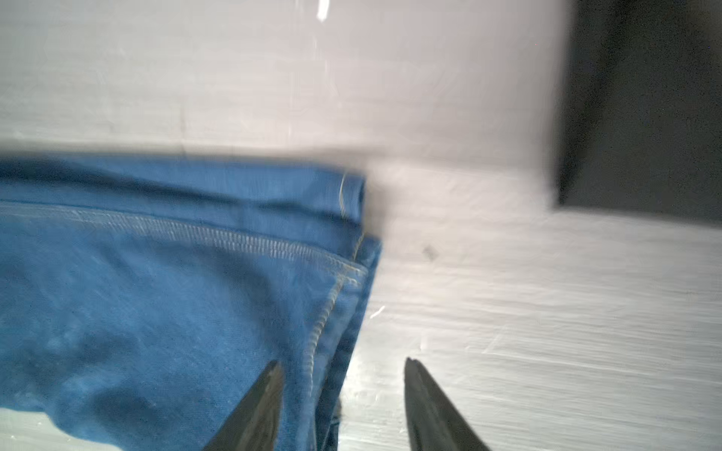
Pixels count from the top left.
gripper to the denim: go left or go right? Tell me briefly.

Left, judging by the image.

